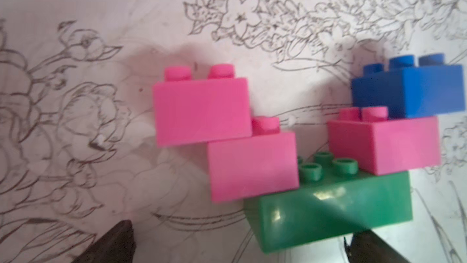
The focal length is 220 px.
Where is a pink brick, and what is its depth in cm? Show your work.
Pixel: (384, 142)
Endpoints: (382, 106), (385, 174)
Size in the image = √((385 − 382)² + (174 − 106)²) = 68 px
Physical size ≈ 2.6 cm
Depth = focal length × physical size / size in the image = 220 × 2.6 / 68 = 8.4 cm
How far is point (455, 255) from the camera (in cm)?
13.0
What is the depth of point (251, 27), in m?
0.106
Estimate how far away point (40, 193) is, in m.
0.089
